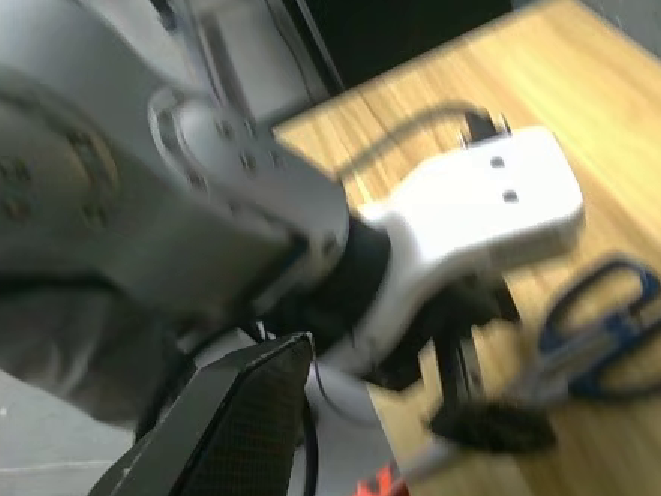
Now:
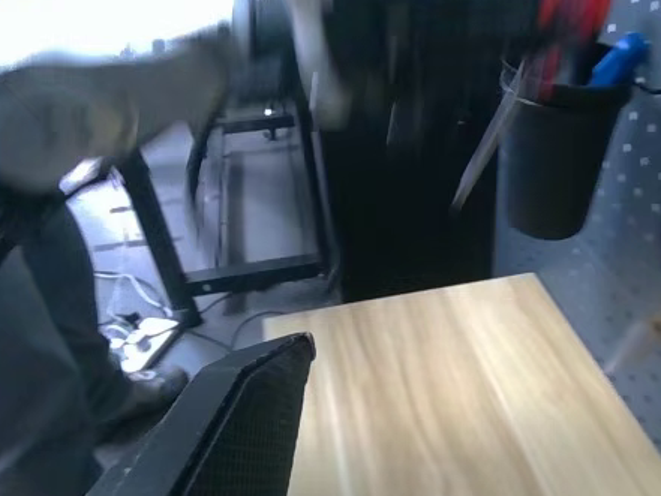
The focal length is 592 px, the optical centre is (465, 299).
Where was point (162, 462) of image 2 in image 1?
on the gripper
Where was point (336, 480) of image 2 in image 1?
hidden
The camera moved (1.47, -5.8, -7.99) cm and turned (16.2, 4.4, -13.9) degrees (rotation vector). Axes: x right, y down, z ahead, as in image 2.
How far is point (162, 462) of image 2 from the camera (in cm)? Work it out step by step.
Same point in image 1: it moves with the camera, so can't triangulate
Depth by eye ≈ 6.5 cm
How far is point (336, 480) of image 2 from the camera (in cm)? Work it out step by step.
Same point in image 1: hidden, so can't triangulate
Depth by eye ≈ 40.5 cm
